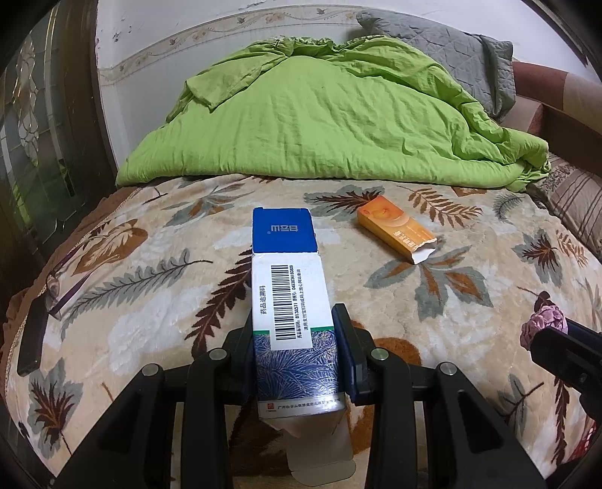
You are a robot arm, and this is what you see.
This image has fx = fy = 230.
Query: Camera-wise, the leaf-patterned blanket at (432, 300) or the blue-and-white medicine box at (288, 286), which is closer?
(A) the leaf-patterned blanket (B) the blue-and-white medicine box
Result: (B)
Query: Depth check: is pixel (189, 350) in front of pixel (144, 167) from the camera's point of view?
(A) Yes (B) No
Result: (A)
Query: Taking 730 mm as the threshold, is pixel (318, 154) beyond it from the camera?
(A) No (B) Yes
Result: (A)
